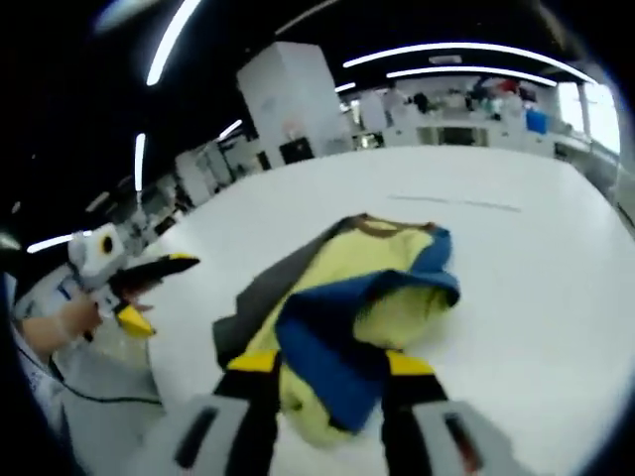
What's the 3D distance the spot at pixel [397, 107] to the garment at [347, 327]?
Estimated: 2.49 m.
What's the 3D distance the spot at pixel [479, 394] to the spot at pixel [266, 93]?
Estimated: 3.36 m.
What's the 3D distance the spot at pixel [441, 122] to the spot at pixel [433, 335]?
Estimated: 2.59 m.
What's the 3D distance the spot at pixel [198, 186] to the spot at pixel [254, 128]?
Estimated: 3.33 m.
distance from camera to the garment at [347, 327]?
Maybe 0.16 m.
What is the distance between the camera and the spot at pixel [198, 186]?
Estimated at 4.87 m.
